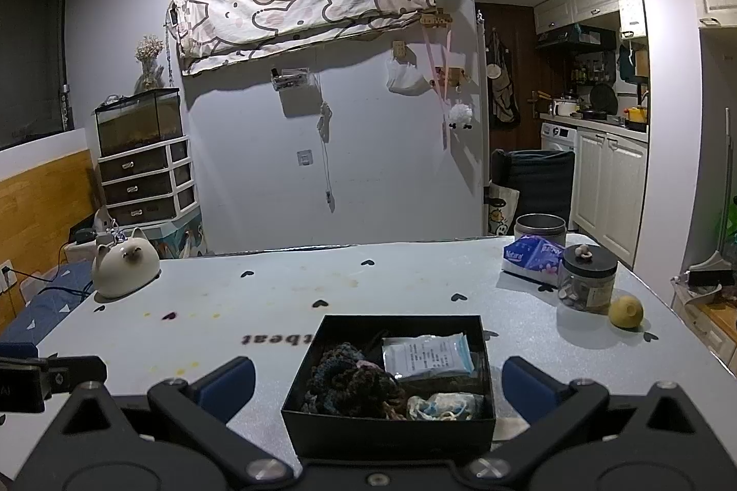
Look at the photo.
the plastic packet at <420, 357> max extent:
4 in
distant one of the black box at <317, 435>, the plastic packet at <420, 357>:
the plastic packet
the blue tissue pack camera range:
25 in
